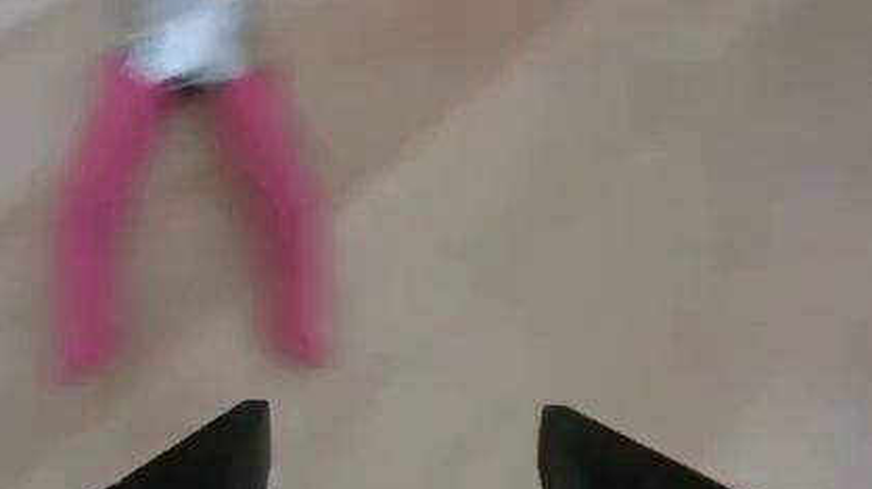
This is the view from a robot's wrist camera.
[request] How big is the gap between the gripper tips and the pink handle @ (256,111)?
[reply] 0.102 m.
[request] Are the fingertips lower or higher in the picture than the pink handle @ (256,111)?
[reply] Lower.
